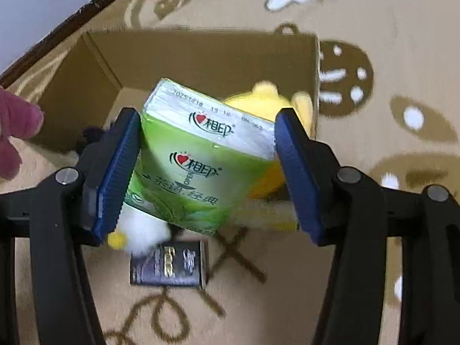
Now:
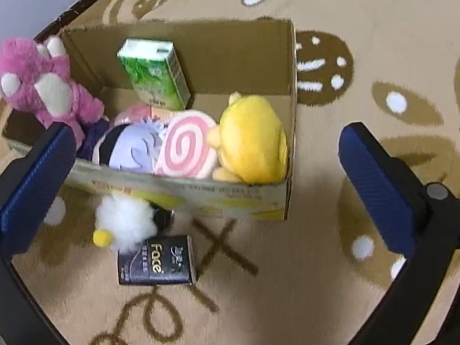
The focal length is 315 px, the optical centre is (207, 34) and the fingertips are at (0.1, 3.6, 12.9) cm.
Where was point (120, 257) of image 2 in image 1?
[133, 258]
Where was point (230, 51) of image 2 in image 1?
[253, 58]
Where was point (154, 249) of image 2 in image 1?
[167, 252]
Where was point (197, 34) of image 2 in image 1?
[221, 43]
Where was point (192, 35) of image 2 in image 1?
[216, 43]
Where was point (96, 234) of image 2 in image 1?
[111, 236]
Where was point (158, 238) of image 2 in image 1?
[172, 242]
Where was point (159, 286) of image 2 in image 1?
[169, 288]
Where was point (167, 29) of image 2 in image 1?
[191, 37]
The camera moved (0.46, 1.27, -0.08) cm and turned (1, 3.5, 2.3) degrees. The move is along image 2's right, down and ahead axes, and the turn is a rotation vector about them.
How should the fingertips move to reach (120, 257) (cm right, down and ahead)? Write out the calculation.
In image 1: (133, 258)
Lens distortion: too large to triangulate
Depth ≈ 21.3 cm
Right of the camera ≈ -7.5 cm
Down from the camera ≈ 19.1 cm
From the fingertips = (right, down, depth) - fingertips = (-7.5, 19.1, 21.3) - (0.1, 3.6, 12.9) = (-7.6, 15.5, 8.4) cm
If I closed now, would that point be between the fingertips? no
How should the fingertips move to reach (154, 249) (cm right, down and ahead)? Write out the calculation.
In image 1: (167, 252)
Lens distortion: too large to triangulate
Depth ≈ 21.8 cm
Right of the camera ≈ -4.5 cm
Down from the camera ≈ 18.2 cm
From the fingertips = (right, down, depth) - fingertips = (-4.5, 18.2, 21.8) - (0.1, 3.6, 12.9) = (-4.6, 14.6, 8.9) cm
If I closed now, would that point be between the fingertips? no
